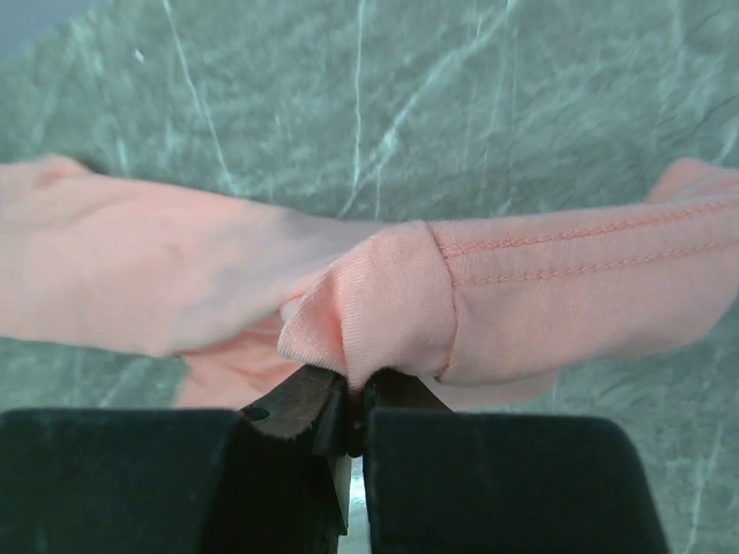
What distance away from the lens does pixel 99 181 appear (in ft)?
1.409

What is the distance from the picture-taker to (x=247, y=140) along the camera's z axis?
0.399 metres

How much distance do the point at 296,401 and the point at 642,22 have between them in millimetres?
346

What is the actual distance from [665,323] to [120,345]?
17.26 inches

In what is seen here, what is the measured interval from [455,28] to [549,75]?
3.24 inches

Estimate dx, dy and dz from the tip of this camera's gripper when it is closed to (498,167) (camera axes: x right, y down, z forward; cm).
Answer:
(9.0, -9.4, 17.3)

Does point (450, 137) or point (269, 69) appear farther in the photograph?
point (269, 69)

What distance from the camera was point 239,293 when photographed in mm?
369

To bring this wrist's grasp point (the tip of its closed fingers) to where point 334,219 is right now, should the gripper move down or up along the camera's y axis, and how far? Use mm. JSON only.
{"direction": "up", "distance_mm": 62}

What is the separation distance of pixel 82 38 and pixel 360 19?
33.3 cm

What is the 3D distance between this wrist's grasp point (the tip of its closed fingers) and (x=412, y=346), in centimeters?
4.0

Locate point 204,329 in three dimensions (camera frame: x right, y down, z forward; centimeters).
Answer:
(-14.5, 4.6, 37.7)

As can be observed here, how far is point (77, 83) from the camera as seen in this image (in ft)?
1.589

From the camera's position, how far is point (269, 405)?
79 millimetres

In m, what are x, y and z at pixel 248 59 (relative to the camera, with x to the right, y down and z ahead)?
(-0.117, -0.195, 0.408)

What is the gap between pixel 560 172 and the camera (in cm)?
30.7

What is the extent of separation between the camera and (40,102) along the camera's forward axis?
502 mm

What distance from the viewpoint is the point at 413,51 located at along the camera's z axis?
353mm

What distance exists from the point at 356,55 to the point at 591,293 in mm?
308

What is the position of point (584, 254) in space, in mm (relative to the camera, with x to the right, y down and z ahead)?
(62, -6, 136)

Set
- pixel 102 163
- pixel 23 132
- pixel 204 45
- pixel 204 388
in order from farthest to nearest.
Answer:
pixel 23 132, pixel 102 163, pixel 204 45, pixel 204 388

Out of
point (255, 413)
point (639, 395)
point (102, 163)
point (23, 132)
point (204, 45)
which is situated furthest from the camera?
point (23, 132)

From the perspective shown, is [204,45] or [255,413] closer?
[255,413]

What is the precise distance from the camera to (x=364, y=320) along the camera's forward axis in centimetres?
10.8

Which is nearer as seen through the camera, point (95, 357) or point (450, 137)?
point (450, 137)

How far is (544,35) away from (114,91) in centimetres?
41.6

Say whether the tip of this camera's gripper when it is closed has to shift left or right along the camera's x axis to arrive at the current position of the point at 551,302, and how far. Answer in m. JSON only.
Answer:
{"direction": "right", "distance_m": 0.057}
